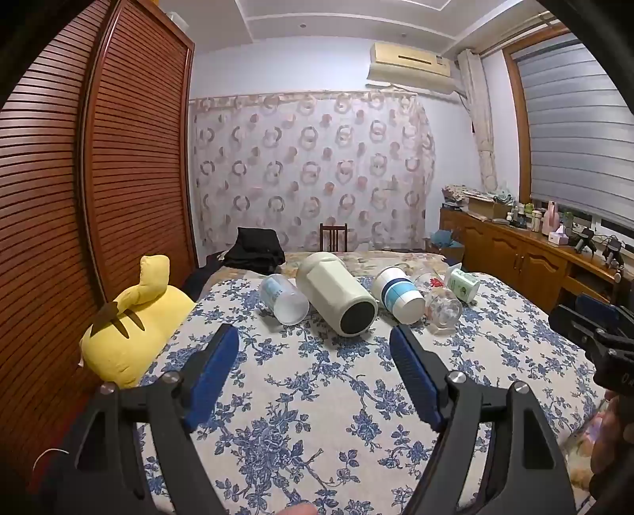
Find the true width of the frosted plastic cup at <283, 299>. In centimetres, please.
My estimate is 5.3 cm.
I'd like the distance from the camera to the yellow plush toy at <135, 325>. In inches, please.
Looks like 18.8 in.
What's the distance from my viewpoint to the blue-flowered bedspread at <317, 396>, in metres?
Looks like 0.228 m.
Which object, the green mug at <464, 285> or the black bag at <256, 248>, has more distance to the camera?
The black bag, it's more distant.
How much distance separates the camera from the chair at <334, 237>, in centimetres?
Depth: 221.4 cm.
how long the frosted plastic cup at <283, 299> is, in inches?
About 3.6 in.
